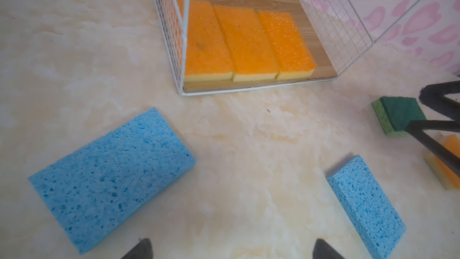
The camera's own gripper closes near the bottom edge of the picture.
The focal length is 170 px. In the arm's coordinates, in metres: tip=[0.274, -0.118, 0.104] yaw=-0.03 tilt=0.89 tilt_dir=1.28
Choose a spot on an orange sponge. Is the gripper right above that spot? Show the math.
Orange sponge: pixel (245, 37)
Spot straight below the gripper: (201, 238)
Error right in the picture ~ 0.043 m
Error up in the picture ~ 0.249 m
Picture right, in the arm's axes = (cos(yaw), sin(yaw)) = (cos(-0.03), sin(-0.03)) = (1.000, -0.030)
Picture up, in the arm's axes = (-sin(yaw), cos(yaw)) = (0.030, 1.000)
Move = error right * picture right + error up * picture up = 0.043 * (1.000, -0.030) + 0.249 * (0.030, 1.000) = (0.050, 0.248) m
Goal = tip + move = (0.274, -0.118) + (0.050, 0.248) = (0.324, 0.130) m
Distance to move = sqrt(0.050**2 + 0.248**2) = 0.253 m
Lined up (within 0.02 m)? 0.253 >= 0.02, so no
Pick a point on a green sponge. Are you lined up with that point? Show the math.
Green sponge: pixel (396, 110)
Spot straight below the gripper: (201, 238)
Error right in the picture ~ 0.365 m
Error up in the picture ~ 0.204 m
Picture right, in the arm's axes = (cos(yaw), sin(yaw)) = (cos(-0.03), sin(-0.03)) = (1.000, -0.030)
Picture up, in the arm's axes = (-sin(yaw), cos(yaw)) = (0.030, 1.000)
Move = error right * picture right + error up * picture up = 0.365 * (1.000, -0.030) + 0.204 * (0.030, 1.000) = (0.371, 0.193) m
Goal = tip + move = (0.274, -0.118) + (0.371, 0.193) = (0.645, 0.075) m
Distance to move = sqrt(0.371**2 + 0.193**2) = 0.418 m
Lined up (within 0.02 m)? 0.418 >= 0.02, so no
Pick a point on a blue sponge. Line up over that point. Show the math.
Blue sponge: pixel (96, 186)
Spot straight below the gripper: (201, 238)
Error right in the picture ~ -0.099 m
Error up in the picture ~ 0.042 m
Picture right, in the arm's axes = (cos(yaw), sin(yaw)) = (cos(-0.03), sin(-0.03)) = (1.000, -0.030)
Picture up, in the arm's axes = (-sin(yaw), cos(yaw)) = (0.030, 1.000)
Move = error right * picture right + error up * picture up = -0.099 * (1.000, -0.030) + 0.042 * (0.030, 1.000) = (-0.098, 0.045) m
Goal = tip + move = (0.274, -0.118) + (-0.098, 0.045) = (0.176, -0.073) m
Distance to move = sqrt((-0.098)**2 + 0.045**2) = 0.108 m
Lined up before the move (within 0.02 m)? 0.108 >= 0.02, so no
